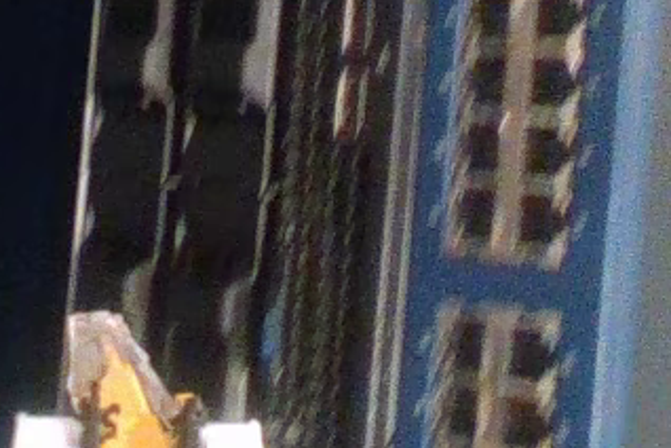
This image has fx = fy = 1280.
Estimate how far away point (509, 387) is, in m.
0.270
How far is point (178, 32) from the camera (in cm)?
31.1
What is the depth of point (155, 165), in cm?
31.6
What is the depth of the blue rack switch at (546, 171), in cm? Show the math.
Real size ≈ 4.6 cm
Opposite edges: (417, 160), (644, 181)
Size in pixels = √((644 - 417)² + (181 - 160)²) = 228 px
Depth = focal length × real size / size in pixels = 1280 × 4.6 / 228 = 25.8 cm
